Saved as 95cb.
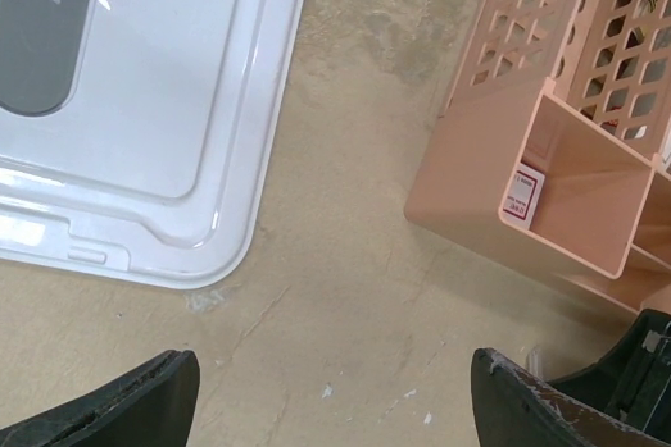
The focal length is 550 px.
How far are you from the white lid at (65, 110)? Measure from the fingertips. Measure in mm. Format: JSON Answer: {"result_mm": 175}
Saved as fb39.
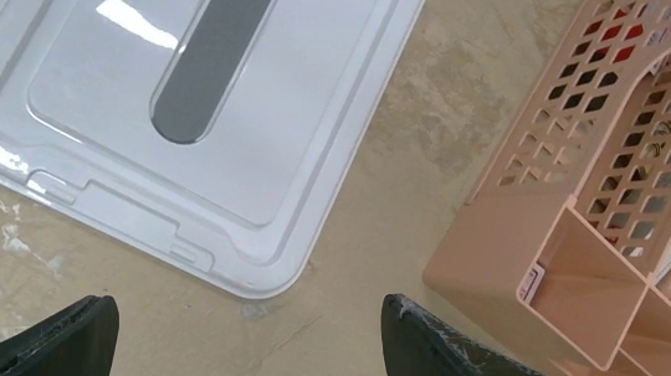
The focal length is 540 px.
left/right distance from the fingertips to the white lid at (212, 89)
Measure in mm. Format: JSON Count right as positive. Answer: {"right_mm": -28}
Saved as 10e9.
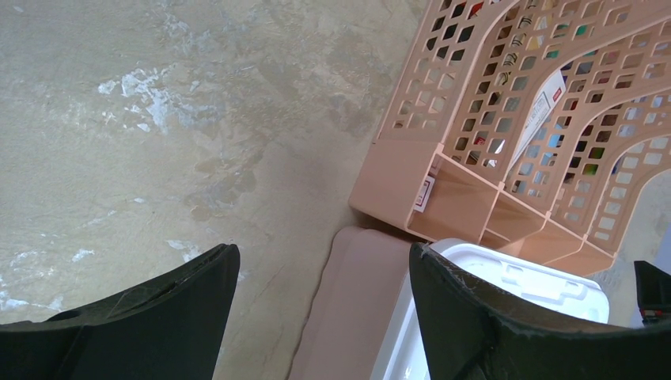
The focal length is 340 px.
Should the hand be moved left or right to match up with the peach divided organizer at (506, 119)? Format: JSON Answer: {"result": "right"}
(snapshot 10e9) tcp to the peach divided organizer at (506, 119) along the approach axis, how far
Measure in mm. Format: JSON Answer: {"result_mm": 183}
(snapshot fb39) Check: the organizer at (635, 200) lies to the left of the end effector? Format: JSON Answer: {"result": false}
